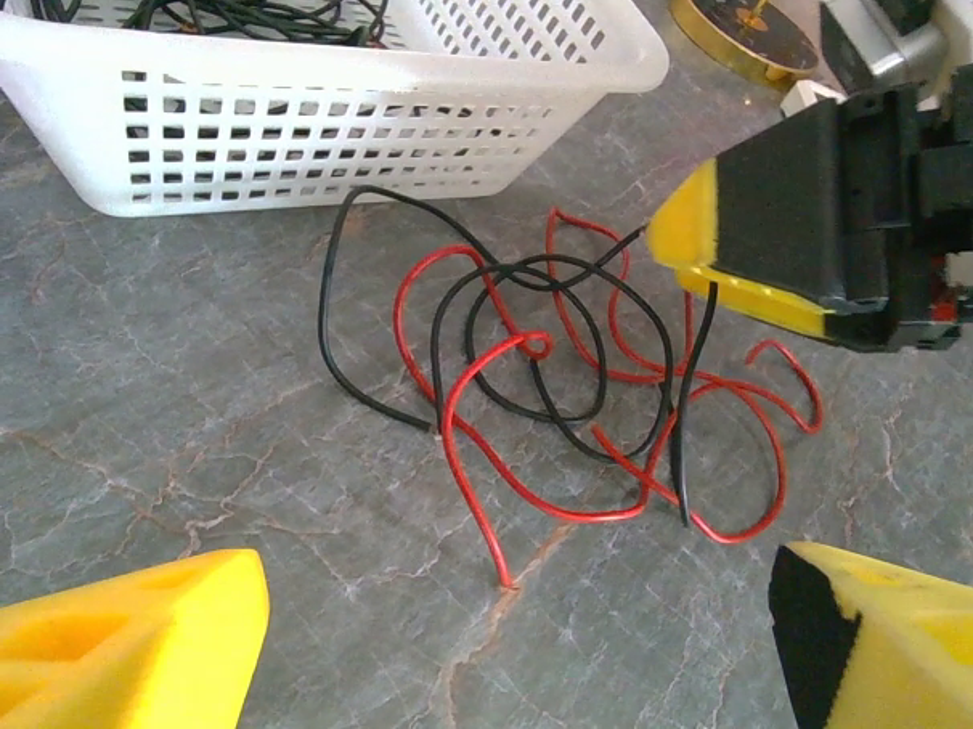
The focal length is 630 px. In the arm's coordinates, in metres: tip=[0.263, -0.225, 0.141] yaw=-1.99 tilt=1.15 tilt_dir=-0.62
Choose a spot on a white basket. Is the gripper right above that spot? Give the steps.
White basket: at (321, 119)
Spot straight below the gripper: (347, 701)
Gap right in the picture ≈ -0.050 m
Gap up in the picture ≈ 0.168 m
Picture right, in the arm's axes = (cos(yaw), sin(yaw)) = (cos(-1.99), sin(-1.99)) = (-0.407, -0.913)
Picture up, in the arm's axes = (-sin(yaw), cos(yaw)) = (0.913, -0.407)
Move = gap right × picture right + gap up × picture up = -0.050 × (-0.407, -0.913) + 0.168 × (0.913, -0.407) = (0.174, -0.023) m
New position = tip + move = (0.263, -0.225) + (0.174, -0.023) = (0.437, -0.248) m
Length of the move = √(0.174² + (-0.023)²) = 0.176 m
Lined up (within 0.02 m)? 0.176 ≥ 0.02, so no
